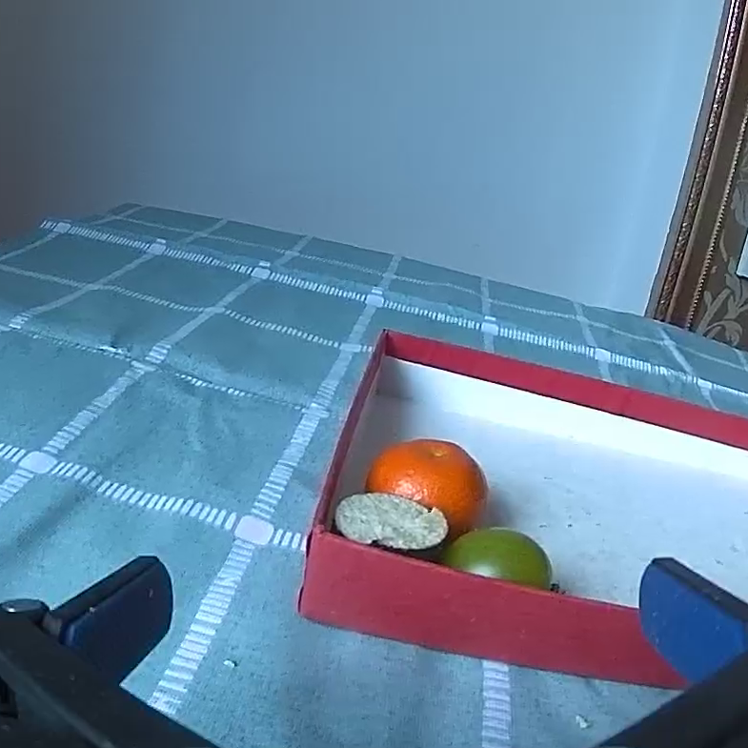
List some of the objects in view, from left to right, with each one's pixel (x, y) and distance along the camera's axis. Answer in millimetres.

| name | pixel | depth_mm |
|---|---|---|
| cut green vegetable | [390, 521] | 214 |
| orange fruit | [439, 475] | 242 |
| green lime | [504, 554] | 207 |

